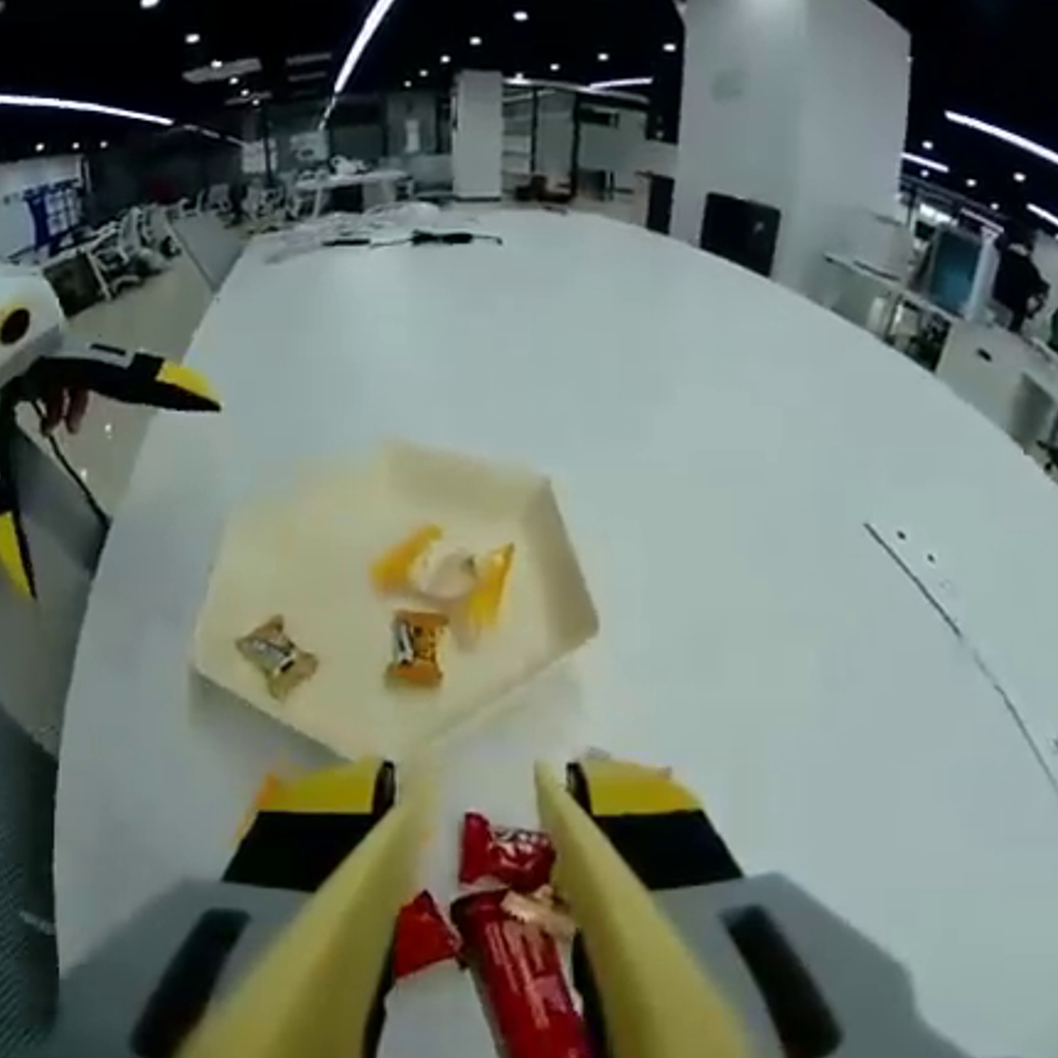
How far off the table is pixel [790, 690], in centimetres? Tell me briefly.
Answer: It's 0.0 cm up.
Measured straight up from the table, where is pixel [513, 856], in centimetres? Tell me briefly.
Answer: Its height is 1.5 cm.
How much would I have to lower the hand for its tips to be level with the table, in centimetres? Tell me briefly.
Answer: I'd estimate 9.6 cm.
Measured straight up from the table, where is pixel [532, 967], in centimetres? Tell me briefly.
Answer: It's 1.5 cm up.
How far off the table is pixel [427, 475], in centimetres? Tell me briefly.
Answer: It's 2.0 cm up.
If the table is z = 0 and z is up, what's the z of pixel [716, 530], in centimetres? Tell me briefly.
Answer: It's 0.0 cm up.
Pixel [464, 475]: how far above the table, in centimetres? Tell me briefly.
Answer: Its height is 2.6 cm.
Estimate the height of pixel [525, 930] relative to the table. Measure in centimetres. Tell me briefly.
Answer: It's 1.5 cm up.
